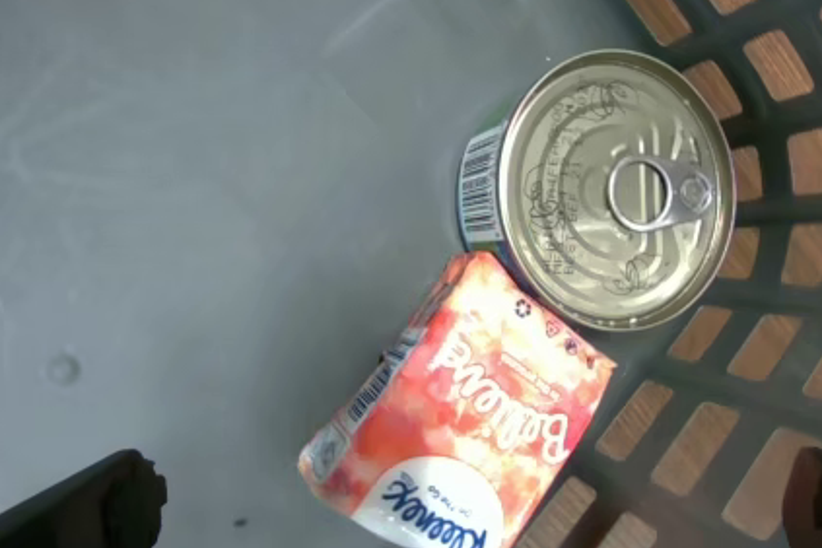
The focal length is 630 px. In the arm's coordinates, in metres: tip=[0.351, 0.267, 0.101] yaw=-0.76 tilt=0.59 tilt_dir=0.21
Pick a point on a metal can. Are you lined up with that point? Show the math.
Metal can: at (597, 173)
Spot straight below the gripper: (389, 414)
Gap right in the image ≈ 0.055 m
Gap up in the image ≈ 0.058 m
Image right, in the arm's axes = (cos(yaw), sin(yaw)) = (cos(-0.76), sin(-0.76)) = (0.725, -0.689)
Image up, in the arm's axes = (-sin(yaw), cos(yaw)) = (0.689, 0.725)
Move = gap right × image right + gap up × image up = 0.055 × (0.725, -0.689) + 0.058 × (0.689, 0.725) = (0.080, 0.004) m
Goal = tip + move = (0.351, 0.267) + (0.080, 0.004) = (0.431, 0.271) m
Length of the move = √(0.080² + 0.004²) = 0.080 m
Lined up (within 0.02 m)? 0.080 ≥ 0.02, so no
